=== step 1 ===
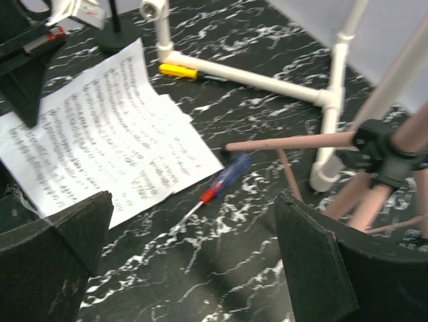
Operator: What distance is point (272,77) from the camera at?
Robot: The depth is 64.1 centimeters.
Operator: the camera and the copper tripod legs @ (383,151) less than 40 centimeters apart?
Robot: Yes.
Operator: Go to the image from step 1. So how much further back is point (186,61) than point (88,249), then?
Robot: 49.9 centimeters, approximately.
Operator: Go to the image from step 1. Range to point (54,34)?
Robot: Point (54,34) sits about 32.8 centimeters away.
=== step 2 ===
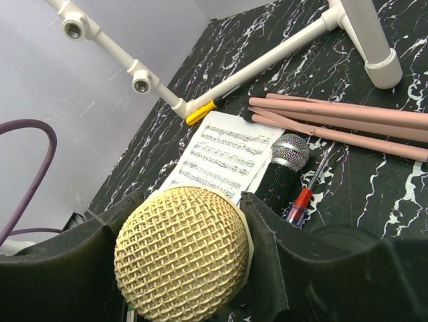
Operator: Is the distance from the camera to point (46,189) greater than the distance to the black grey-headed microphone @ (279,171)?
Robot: Yes.
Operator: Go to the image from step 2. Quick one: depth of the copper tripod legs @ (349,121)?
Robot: The depth is 36.0 centimeters.
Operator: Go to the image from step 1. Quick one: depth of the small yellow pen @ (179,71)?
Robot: About 61.7 centimeters from the camera.
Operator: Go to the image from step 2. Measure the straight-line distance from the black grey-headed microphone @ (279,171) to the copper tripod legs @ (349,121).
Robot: It comes to 10.5 centimeters.
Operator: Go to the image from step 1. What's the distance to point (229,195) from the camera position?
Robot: About 48.5 centimeters.
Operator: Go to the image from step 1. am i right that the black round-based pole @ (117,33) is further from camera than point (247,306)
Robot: Yes.
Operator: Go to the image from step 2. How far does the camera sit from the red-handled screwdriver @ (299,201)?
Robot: Looks like 35.8 centimeters.
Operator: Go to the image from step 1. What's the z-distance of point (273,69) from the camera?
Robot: Depth: 65.5 centimeters.
